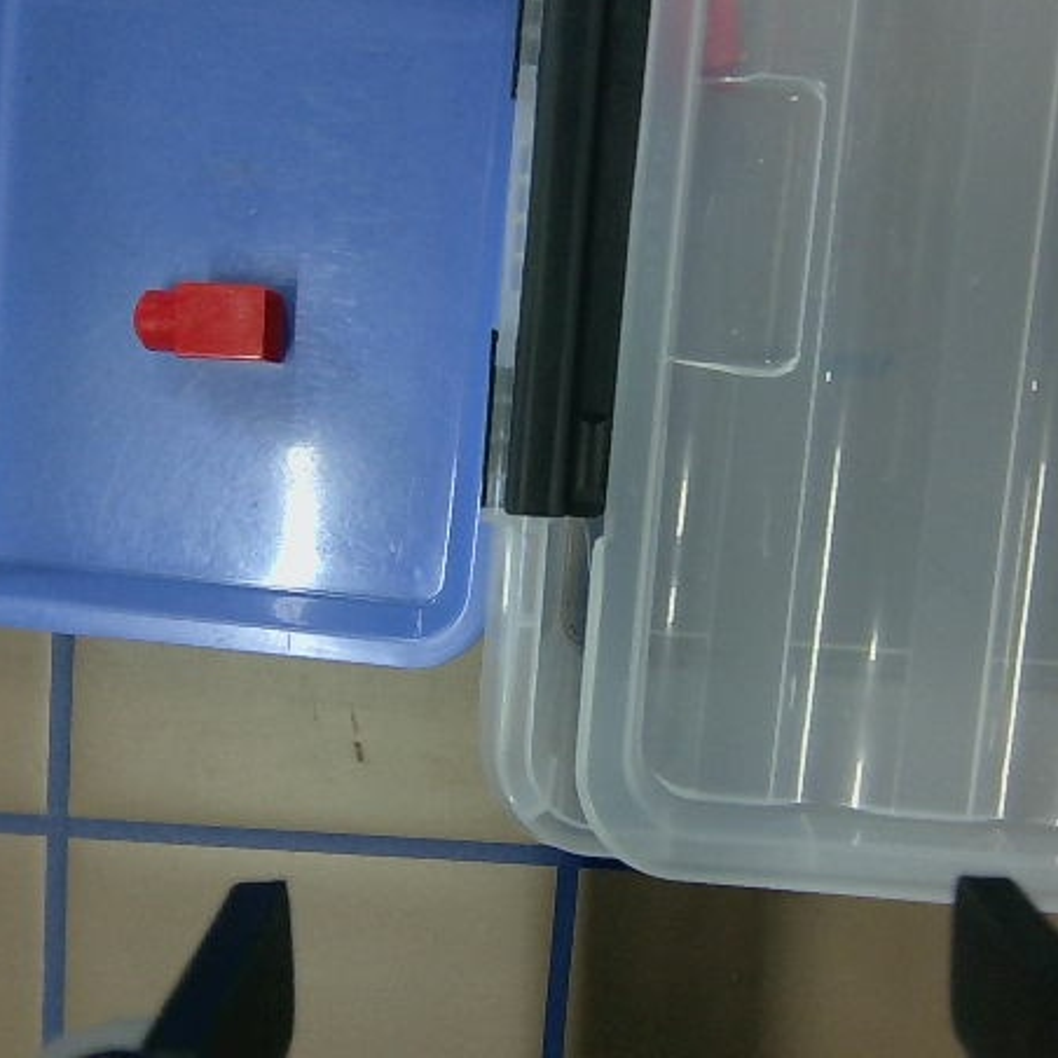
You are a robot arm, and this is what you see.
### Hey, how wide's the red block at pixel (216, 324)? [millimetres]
It measures about 33 mm.

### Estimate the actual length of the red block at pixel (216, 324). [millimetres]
It comes to about 64 mm.

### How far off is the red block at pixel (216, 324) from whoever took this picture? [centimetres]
It's about 45.9 cm away.

